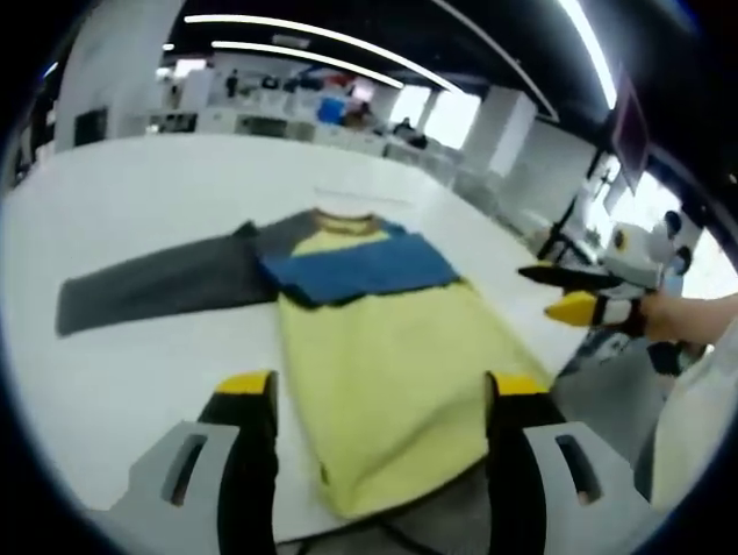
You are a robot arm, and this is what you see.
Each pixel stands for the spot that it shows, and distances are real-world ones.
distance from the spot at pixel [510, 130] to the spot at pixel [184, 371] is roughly 192.0 inches
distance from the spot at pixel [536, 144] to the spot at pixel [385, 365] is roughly 223.9 inches
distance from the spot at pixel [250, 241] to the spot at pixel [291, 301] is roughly 5.1 inches
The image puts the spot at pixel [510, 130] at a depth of 128.9 inches.
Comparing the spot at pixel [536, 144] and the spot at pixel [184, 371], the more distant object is the spot at pixel [536, 144].
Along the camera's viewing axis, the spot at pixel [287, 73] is 179.6 inches out.
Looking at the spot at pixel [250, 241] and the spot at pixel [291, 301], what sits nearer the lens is the spot at pixel [291, 301].
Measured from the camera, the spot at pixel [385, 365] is 9.1 inches away.
